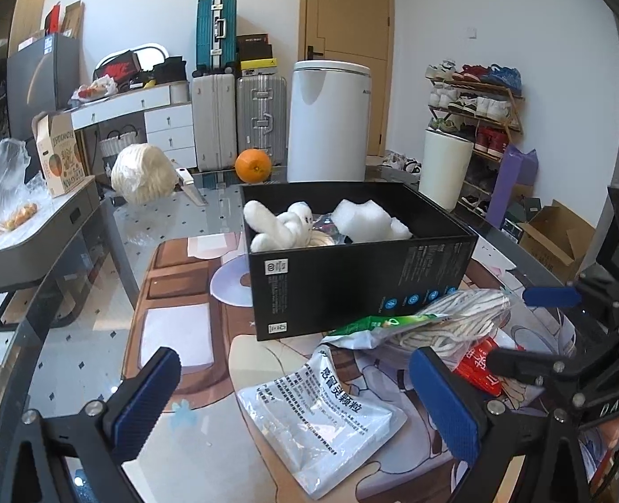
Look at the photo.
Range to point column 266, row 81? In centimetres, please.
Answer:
Maybe 157.3 cm.
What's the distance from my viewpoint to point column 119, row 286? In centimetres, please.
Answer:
Roughly 22.3 cm from the viewpoint.
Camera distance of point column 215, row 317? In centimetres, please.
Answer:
I'd estimate 20.1 cm.
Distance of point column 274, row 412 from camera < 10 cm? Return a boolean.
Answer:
false
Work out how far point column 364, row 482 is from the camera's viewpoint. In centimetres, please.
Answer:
That's 10.3 cm.
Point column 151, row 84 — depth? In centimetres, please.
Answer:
Close to 136.1 cm.
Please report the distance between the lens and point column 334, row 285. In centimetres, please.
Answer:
Depth: 17.2 cm.
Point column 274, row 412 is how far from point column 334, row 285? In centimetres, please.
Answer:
That's roughly 8.7 cm.
